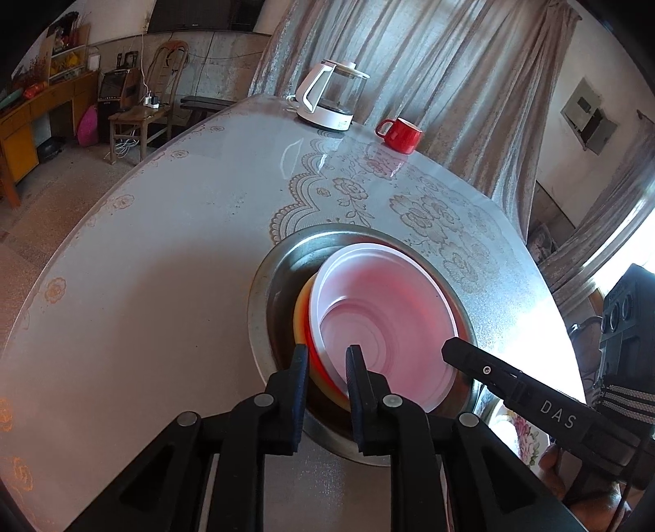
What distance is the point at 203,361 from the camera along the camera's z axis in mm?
149

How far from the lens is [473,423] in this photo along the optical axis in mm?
62

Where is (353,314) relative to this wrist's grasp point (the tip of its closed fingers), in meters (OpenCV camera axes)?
(0.022, -0.012, 0.065)

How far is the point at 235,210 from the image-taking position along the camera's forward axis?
9.50 inches

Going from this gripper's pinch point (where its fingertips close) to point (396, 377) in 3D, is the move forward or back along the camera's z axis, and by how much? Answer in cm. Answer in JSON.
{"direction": "forward", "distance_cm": 4.3}

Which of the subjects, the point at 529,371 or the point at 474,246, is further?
the point at 474,246

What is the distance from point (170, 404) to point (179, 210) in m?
0.182

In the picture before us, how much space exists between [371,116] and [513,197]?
4.129ft

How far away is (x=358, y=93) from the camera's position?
1.512ft

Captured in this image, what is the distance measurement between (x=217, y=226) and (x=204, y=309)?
0.090 m

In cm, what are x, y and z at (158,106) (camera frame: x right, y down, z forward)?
(-124.9, -134.5, 120.1)

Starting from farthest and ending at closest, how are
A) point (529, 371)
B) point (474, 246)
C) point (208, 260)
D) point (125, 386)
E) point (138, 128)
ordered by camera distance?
point (138, 128) > point (474, 246) > point (529, 371) > point (208, 260) > point (125, 386)

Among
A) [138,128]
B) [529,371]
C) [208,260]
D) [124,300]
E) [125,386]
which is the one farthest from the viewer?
[138,128]

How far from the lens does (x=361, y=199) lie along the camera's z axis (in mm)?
349

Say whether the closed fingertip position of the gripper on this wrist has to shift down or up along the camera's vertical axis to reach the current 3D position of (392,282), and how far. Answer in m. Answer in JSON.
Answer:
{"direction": "up", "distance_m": 0.038}

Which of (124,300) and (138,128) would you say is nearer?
(124,300)

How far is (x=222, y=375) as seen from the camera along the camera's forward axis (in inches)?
5.84

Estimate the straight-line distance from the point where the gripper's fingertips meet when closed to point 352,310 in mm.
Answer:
71

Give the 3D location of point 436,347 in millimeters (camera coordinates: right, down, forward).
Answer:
(82, 45, 169)

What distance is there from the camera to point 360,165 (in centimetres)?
42.9

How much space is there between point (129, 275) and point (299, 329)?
149mm

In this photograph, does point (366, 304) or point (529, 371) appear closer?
point (366, 304)

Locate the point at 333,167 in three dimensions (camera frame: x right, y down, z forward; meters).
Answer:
(0.014, -0.195, 0.383)

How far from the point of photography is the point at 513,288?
0.404m

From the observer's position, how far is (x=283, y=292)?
150 mm

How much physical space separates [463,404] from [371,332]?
0.300 feet

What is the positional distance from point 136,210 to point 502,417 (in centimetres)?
41.8
